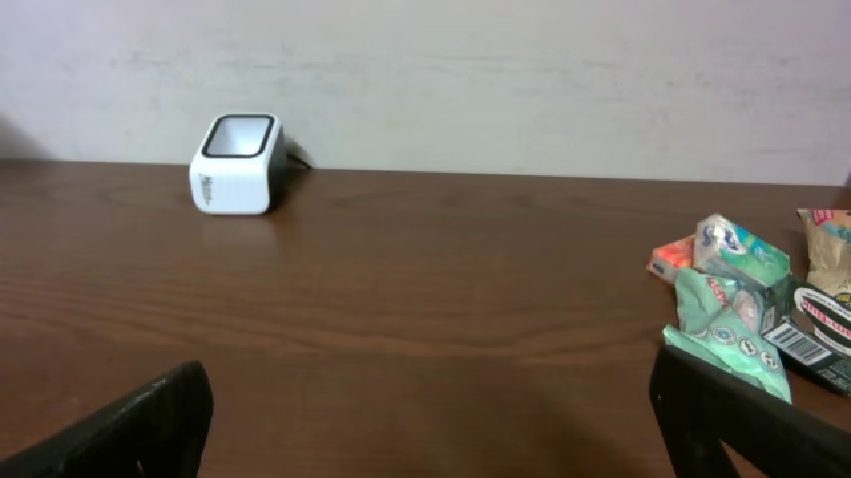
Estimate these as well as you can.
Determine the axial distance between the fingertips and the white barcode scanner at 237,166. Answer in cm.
approximately 38.4 cm
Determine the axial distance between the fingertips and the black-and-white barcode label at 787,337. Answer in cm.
approximately 15.6 cm
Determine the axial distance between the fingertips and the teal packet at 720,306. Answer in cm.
approximately 19.4 cm
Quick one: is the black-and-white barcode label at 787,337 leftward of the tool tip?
no
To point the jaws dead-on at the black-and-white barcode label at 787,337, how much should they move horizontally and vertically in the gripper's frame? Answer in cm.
right: 23.8 cm, down: 10.4 cm
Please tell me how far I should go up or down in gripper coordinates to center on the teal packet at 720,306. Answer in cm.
down: 10.5 cm
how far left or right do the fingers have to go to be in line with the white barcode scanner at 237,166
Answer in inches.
left: 8.0 in
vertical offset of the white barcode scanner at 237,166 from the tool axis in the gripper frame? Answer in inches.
down: 2.1 in
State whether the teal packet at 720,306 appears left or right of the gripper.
right
